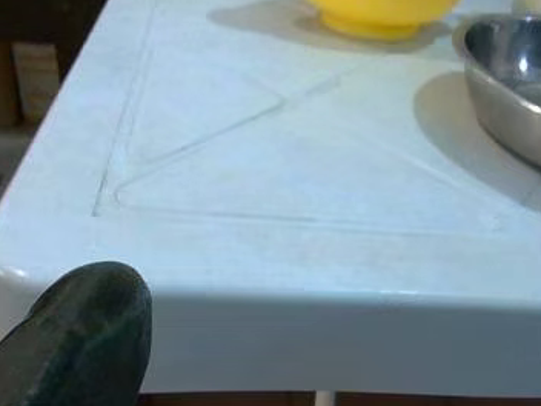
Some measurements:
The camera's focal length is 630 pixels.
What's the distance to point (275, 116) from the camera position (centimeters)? 27.4 centimeters.
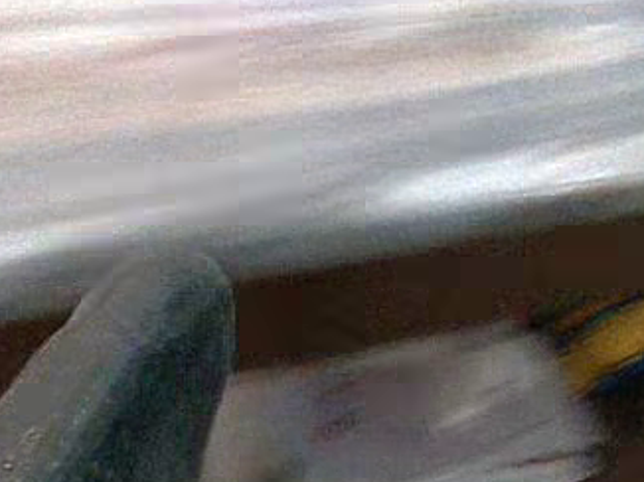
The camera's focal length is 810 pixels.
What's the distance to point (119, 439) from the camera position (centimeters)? 7.0 centimeters.
